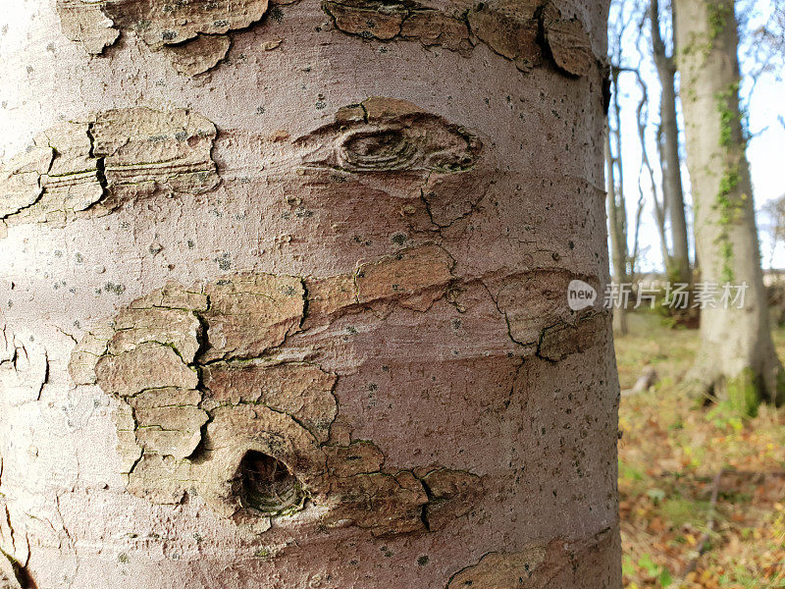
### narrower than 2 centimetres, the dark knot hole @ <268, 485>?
no

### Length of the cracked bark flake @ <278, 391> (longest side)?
7.4 centimetres

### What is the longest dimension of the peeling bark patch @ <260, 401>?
22.9 centimetres

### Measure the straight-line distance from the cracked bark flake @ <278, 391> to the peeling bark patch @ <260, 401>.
1.1 centimetres

